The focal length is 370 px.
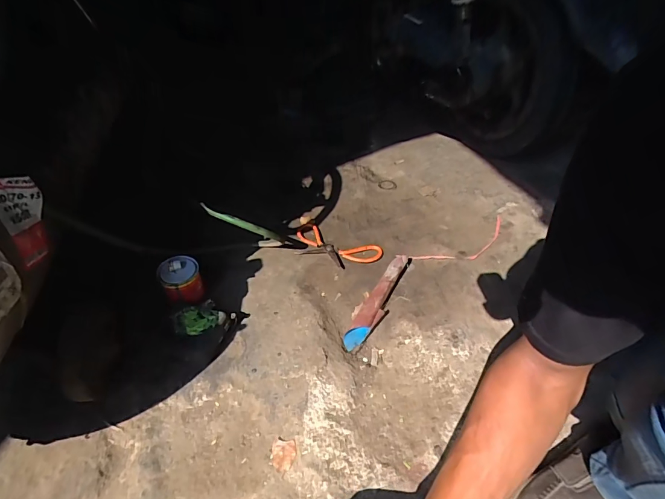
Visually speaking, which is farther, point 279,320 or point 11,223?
point 279,320

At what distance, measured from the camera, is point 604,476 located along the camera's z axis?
399mm

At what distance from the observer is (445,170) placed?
1099 mm

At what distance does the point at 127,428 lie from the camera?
0.57 meters

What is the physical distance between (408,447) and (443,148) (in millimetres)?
918

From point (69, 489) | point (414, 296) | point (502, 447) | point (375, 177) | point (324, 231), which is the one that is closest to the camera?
point (502, 447)

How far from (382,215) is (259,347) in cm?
48.4

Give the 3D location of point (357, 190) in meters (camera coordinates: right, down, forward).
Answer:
(0.070, -0.164, 1.039)

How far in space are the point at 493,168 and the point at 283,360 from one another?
844 mm

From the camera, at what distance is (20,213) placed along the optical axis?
44.8cm

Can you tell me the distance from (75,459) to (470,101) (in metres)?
1.11

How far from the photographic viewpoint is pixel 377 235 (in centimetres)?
89.3

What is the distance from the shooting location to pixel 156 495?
0.50 meters

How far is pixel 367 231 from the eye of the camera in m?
0.91

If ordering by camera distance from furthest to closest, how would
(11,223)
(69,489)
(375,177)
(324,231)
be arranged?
1. (375,177)
2. (324,231)
3. (69,489)
4. (11,223)

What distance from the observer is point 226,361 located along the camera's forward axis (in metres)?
0.62

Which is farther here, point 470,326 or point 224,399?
point 470,326

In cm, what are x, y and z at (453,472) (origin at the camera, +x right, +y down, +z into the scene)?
(11.8, 21.7, 36.4)

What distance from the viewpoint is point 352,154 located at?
136.5 centimetres

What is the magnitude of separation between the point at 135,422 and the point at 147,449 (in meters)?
0.05

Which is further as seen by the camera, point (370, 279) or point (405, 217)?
point (405, 217)

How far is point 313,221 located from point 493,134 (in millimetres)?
568

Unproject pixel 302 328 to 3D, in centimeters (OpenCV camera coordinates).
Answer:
(-5.4, 14.3, 67.9)
